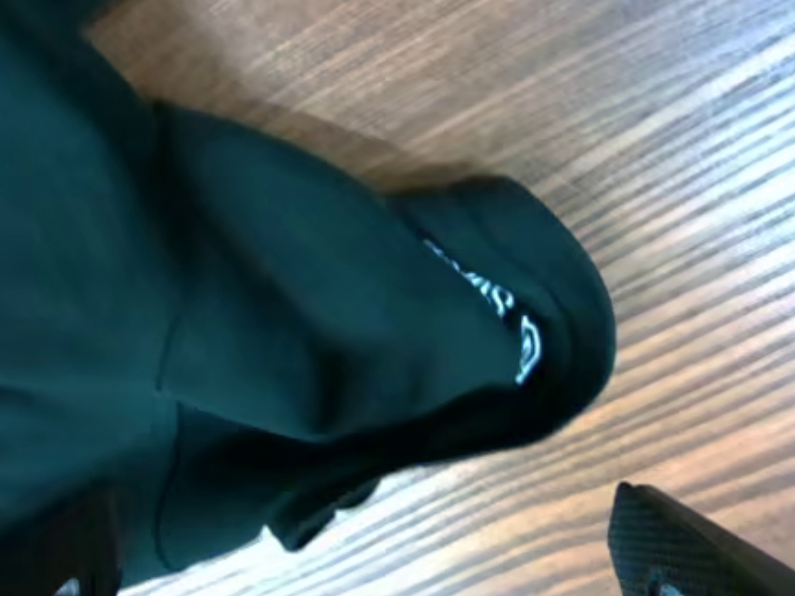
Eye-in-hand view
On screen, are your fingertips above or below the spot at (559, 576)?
above
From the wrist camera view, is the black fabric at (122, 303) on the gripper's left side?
yep
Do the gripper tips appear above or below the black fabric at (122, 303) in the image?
below
